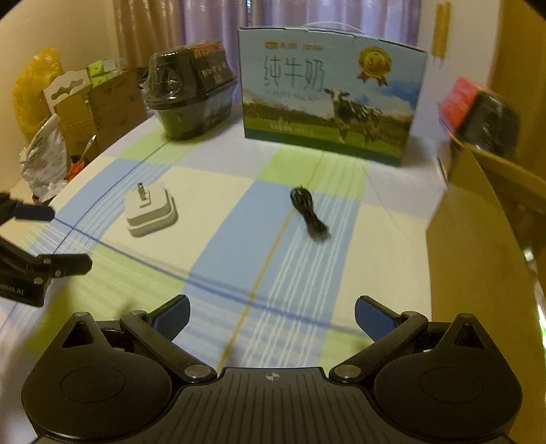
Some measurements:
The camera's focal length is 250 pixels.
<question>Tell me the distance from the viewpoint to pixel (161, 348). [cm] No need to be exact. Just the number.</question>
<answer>7</answer>
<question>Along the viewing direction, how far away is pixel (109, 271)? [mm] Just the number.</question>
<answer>248</answer>
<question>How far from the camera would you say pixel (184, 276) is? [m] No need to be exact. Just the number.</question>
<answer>0.25</answer>
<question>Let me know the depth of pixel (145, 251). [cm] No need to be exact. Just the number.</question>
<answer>27</answer>
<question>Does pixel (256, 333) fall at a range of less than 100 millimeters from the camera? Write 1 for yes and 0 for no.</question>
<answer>0</answer>
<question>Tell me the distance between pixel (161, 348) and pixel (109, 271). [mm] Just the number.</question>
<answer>239</answer>
